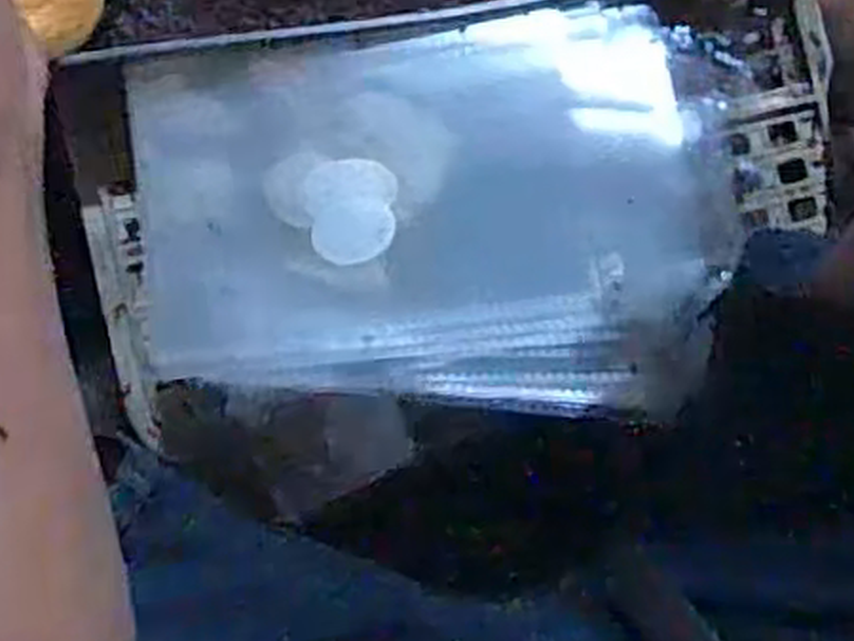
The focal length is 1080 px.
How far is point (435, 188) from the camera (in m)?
0.485
